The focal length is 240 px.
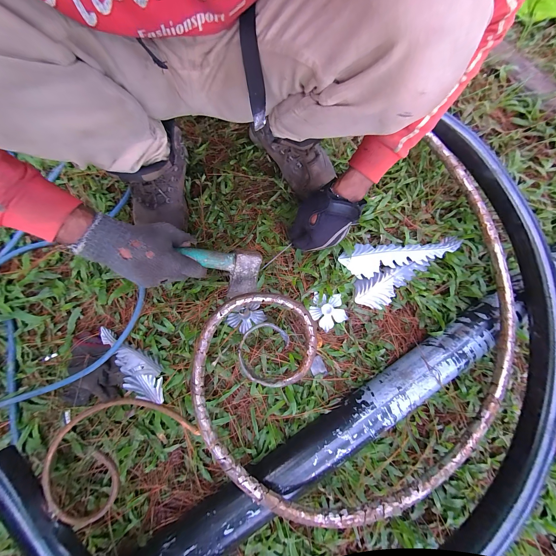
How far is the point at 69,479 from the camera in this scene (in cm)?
38.8

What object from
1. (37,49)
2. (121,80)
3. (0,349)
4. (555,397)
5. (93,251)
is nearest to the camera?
(37,49)

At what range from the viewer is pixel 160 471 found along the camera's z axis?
0.410 meters

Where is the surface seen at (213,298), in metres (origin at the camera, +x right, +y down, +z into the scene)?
(-0.132, 0.043, 0.481)

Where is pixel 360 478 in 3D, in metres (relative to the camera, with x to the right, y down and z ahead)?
(0.143, 0.349, 0.411)

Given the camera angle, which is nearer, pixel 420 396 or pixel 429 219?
pixel 420 396

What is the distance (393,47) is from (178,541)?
64.3 centimetres

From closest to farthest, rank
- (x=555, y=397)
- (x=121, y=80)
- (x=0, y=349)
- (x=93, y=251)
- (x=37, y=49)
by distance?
(x=37, y=49) → (x=121, y=80) → (x=93, y=251) → (x=555, y=397) → (x=0, y=349)

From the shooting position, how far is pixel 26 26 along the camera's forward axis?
162mm

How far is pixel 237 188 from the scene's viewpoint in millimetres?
549

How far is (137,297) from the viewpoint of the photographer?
1.561 feet

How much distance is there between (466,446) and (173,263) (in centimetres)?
52.5

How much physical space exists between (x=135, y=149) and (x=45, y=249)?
0.335 metres

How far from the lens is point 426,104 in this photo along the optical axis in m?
0.212

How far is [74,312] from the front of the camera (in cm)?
46.1

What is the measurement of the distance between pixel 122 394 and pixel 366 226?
589 millimetres

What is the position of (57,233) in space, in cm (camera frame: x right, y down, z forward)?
(-27.6, -5.6, 29.5)

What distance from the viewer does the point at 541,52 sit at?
641 mm

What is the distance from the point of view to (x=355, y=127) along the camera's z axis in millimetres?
263

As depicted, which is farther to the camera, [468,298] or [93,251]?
[468,298]

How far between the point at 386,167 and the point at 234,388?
44.9cm

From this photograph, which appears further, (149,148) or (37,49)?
(149,148)

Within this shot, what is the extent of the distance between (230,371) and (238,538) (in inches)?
9.14
